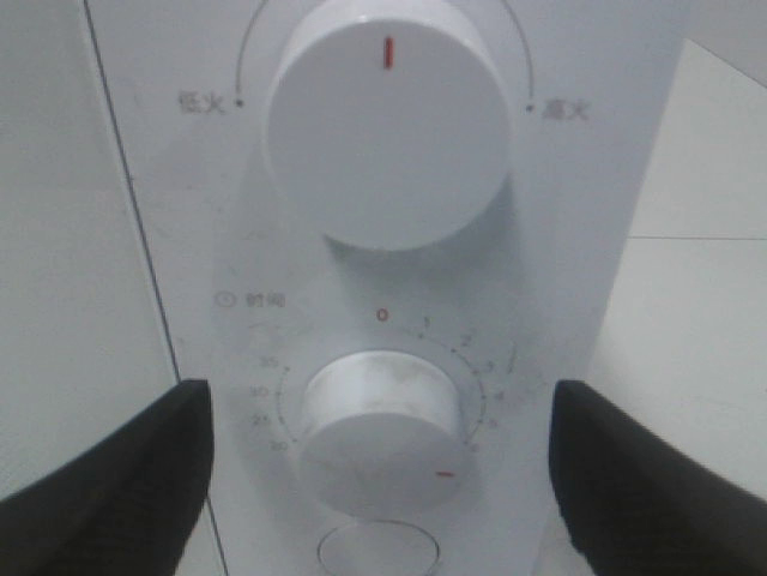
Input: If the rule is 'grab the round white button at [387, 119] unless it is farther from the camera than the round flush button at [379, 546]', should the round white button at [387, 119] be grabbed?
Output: yes
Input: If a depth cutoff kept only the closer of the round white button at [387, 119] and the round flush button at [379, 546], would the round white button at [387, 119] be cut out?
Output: no
